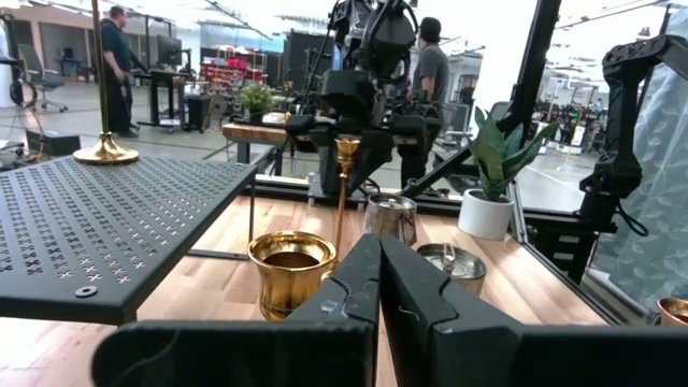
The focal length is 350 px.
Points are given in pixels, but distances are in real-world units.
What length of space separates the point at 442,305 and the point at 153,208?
0.978 ft

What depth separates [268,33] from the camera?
362.8 cm

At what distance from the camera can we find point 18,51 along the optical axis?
3.666 m

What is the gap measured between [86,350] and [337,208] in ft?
1.706

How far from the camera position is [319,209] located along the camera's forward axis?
75.1cm

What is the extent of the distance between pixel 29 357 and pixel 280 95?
2161 mm

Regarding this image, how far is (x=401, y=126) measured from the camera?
41.8 cm

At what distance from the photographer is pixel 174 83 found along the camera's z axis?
13.038 feet

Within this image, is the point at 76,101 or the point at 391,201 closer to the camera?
the point at 391,201

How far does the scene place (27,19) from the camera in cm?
379.6

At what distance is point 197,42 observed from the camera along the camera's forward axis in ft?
12.487

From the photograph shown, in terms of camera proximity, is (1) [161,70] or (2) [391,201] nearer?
(2) [391,201]

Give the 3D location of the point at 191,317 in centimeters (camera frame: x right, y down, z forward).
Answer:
(-16.4, 12.8, 36.8)

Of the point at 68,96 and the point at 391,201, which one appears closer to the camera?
the point at 391,201

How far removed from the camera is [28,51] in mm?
3752

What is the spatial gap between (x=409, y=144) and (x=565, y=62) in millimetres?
4074

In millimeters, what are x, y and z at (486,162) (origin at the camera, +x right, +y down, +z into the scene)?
(268, -66, 664)
